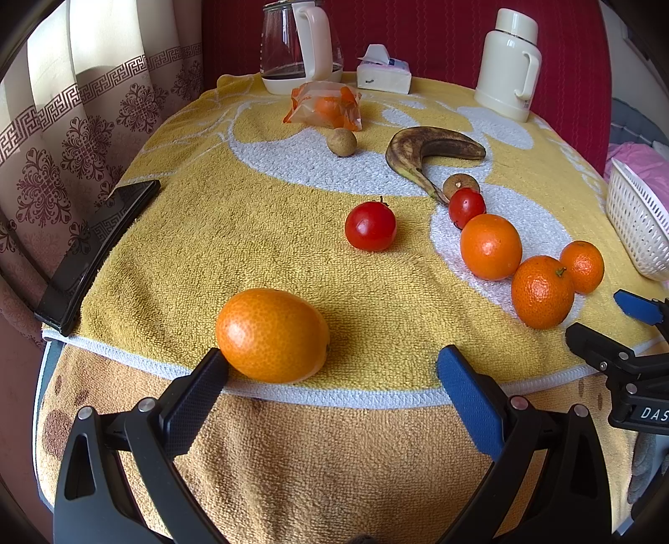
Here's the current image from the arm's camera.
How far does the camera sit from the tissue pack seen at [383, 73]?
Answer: 325 mm
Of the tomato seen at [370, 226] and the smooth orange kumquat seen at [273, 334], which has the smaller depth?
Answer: The smooth orange kumquat
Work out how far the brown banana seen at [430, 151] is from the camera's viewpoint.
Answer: 202 mm
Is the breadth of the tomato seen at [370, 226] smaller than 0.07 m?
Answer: Yes
